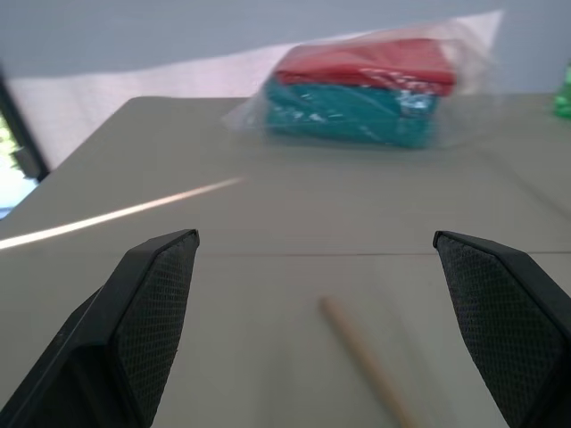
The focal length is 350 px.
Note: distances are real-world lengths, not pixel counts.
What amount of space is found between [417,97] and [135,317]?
1.515 feet

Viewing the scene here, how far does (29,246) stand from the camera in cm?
32.3

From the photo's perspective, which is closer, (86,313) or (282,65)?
(86,313)

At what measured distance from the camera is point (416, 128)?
459 mm

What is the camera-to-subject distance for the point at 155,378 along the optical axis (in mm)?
71

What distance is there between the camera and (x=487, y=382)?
7.6 centimetres

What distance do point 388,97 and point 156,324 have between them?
0.449 meters

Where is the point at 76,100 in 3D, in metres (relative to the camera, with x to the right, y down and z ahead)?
(-0.539, -0.300, 0.907)

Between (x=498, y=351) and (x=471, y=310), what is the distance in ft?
0.040

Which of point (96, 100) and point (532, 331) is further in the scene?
point (96, 100)

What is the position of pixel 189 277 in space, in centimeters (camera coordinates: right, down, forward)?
(-2.6, 1.7, 9.7)

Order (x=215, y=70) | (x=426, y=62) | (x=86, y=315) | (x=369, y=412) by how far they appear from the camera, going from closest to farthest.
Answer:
1. (x=86, y=315)
2. (x=369, y=412)
3. (x=426, y=62)
4. (x=215, y=70)

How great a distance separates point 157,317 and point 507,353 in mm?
71

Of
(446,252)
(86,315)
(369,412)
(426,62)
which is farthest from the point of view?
(426,62)

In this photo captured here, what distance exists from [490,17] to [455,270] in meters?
0.909

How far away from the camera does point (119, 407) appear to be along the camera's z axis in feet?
0.204

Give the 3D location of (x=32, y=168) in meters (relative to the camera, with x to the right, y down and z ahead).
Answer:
(-0.735, -0.137, 1.020)

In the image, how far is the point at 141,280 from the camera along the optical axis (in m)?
0.068

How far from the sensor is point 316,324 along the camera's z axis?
0.232 m

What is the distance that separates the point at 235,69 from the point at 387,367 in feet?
2.638

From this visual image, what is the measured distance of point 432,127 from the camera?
462mm

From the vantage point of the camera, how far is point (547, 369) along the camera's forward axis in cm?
6.0

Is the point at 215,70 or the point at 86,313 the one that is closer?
the point at 86,313
